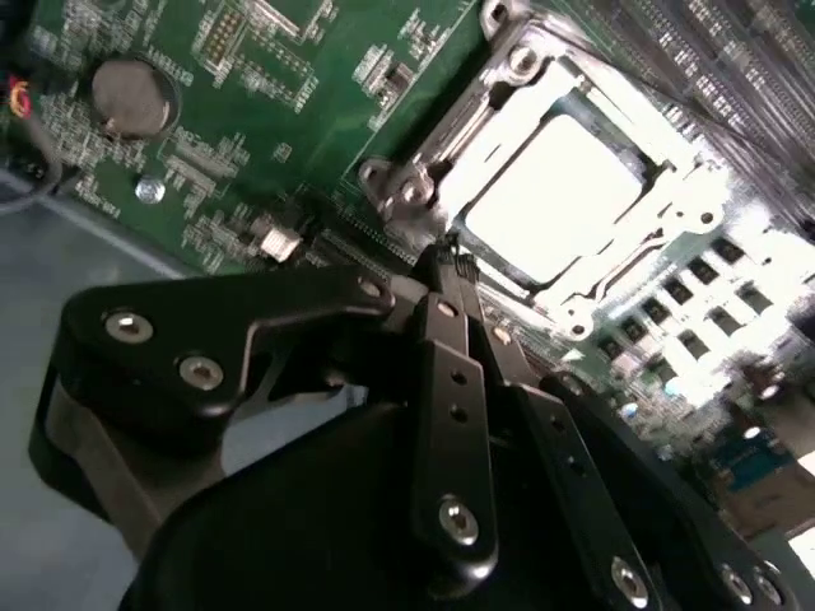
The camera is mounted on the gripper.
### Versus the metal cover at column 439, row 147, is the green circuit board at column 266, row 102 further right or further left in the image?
left

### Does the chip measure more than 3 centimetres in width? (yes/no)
yes

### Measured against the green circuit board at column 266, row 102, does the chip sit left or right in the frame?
right

